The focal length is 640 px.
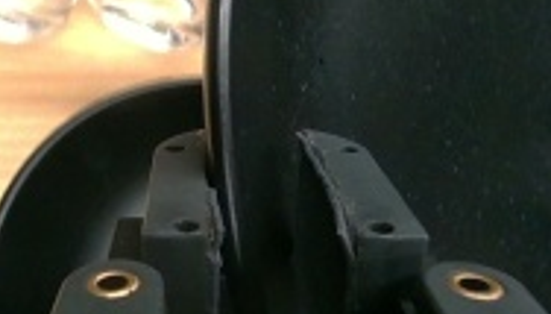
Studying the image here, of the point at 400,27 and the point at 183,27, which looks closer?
the point at 400,27

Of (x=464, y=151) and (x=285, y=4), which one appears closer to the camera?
(x=285, y=4)

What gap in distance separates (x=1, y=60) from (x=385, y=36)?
145 millimetres

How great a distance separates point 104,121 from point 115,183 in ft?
0.06

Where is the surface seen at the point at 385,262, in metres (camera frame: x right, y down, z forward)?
(0.012, 0.012, 0.077)

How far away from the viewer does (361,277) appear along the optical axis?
77mm

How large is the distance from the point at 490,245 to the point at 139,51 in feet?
0.54

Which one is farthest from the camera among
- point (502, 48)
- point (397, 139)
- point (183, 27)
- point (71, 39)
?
point (183, 27)

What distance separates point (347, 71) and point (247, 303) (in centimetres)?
7.3

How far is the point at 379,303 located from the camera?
0.255 feet

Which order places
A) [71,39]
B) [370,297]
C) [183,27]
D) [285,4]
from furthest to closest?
[183,27] > [71,39] > [285,4] > [370,297]

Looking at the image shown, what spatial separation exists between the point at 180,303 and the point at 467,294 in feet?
0.11

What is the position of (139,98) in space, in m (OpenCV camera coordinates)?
(-0.042, -0.018, 0.192)

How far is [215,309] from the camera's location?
80 mm

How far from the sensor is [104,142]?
0.18 meters

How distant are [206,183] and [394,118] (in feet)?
0.27

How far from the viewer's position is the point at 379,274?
0.08 meters

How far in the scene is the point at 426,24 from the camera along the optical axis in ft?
0.57

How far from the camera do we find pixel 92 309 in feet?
0.21

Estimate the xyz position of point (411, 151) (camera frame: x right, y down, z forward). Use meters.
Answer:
(0.035, -0.002, 0.171)

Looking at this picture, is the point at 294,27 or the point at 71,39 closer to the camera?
the point at 294,27

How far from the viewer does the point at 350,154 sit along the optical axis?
3.98 inches

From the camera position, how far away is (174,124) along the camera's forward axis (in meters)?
0.20
